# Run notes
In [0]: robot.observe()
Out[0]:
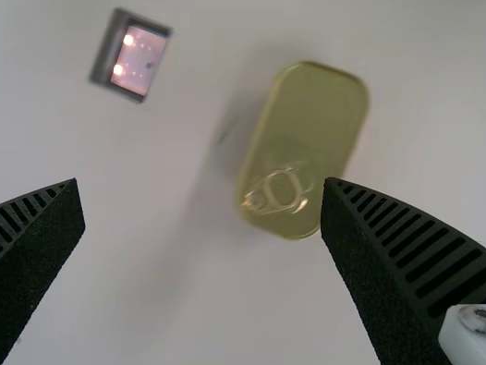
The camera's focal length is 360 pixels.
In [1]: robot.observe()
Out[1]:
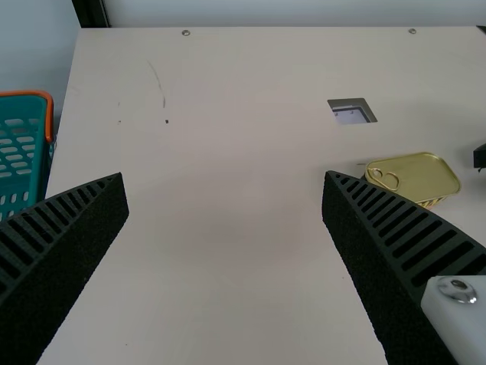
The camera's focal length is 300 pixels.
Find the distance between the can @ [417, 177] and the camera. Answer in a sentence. The can @ [417, 177] is at a depth of 309 mm.
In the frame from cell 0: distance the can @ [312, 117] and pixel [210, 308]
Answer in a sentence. The 3D distance between the can @ [312, 117] and pixel [210, 308] comes to 164 mm.
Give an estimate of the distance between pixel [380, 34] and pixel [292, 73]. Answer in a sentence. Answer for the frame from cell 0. The distance from pixel [380, 34] to pixel [292, 73] is 83 mm.
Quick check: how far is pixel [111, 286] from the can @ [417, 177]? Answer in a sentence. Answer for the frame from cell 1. The segment joining pixel [111, 286] and the can @ [417, 177] has a length of 318 mm.
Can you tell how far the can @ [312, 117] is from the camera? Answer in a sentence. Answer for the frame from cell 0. The can @ [312, 117] lies at roughly 208 mm from the camera.
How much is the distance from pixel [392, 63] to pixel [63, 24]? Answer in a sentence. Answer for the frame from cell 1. Pixel [392, 63] and pixel [63, 24] sit about 570 mm from each other.
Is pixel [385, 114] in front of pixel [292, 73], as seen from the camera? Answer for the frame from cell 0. Nope
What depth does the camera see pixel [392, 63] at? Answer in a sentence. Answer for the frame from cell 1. Pixel [392, 63] has a depth from the camera of 510 mm.
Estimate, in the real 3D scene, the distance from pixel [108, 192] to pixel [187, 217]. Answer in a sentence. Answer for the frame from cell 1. The distance separating pixel [108, 192] and pixel [187, 217] is roughly 206 mm.
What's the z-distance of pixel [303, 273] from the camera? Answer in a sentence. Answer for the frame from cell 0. The picture puts pixel [303, 273] at a depth of 265 mm.
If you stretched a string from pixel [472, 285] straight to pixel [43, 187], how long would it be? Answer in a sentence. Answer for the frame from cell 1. The 3D distance between pixel [472, 285] and pixel [43, 187] comes to 408 mm.
